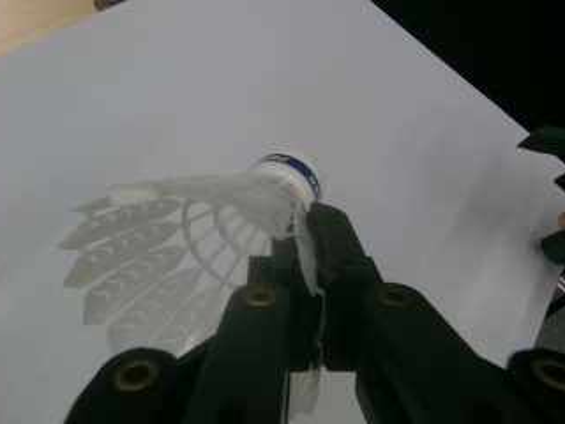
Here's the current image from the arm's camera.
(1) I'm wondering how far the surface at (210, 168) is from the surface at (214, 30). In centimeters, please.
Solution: 15.8
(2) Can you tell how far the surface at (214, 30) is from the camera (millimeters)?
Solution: 381
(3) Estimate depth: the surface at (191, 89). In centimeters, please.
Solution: 34.5
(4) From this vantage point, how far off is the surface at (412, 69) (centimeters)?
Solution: 45.0
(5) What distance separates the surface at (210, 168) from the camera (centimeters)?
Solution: 31.9
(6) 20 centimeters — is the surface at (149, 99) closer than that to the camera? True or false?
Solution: False
